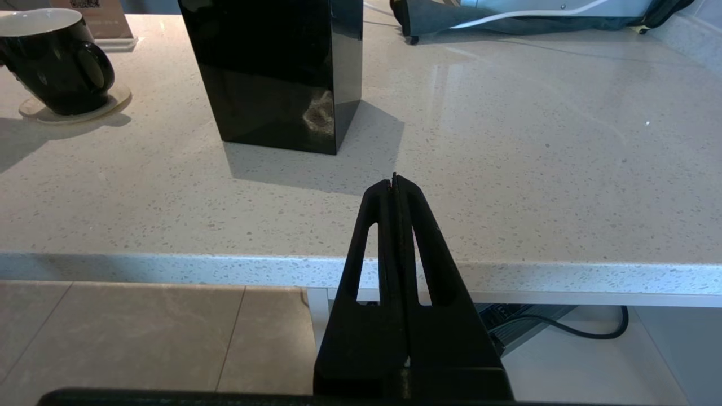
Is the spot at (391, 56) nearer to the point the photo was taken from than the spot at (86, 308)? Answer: Yes.
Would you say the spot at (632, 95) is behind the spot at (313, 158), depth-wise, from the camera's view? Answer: Yes.
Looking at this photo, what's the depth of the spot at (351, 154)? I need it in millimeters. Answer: 358
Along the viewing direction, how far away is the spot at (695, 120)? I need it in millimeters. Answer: 418
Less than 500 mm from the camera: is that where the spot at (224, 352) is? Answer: No.
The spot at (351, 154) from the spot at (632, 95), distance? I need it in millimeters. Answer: 385
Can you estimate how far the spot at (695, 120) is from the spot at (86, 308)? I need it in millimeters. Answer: 1534
